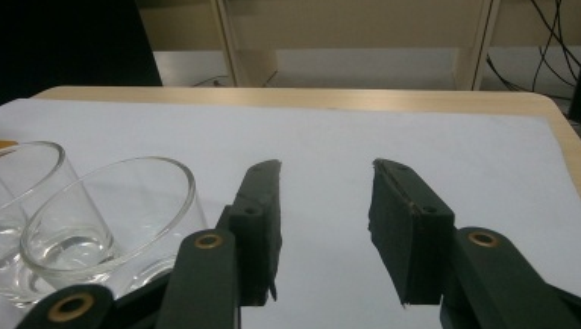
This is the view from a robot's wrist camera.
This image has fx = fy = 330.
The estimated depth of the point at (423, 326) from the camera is 0.6ft.
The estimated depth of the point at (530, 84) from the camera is 5.6ft.
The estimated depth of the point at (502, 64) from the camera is 6.3ft.
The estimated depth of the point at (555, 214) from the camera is 0.7ft.
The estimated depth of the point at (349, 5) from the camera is 4.7ft.
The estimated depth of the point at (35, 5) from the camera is 3.8ft.
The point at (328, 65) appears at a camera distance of 7.6ft.
